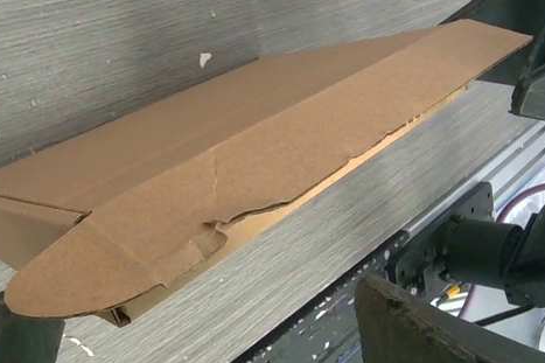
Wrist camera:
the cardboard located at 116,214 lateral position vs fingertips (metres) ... left: 0.023
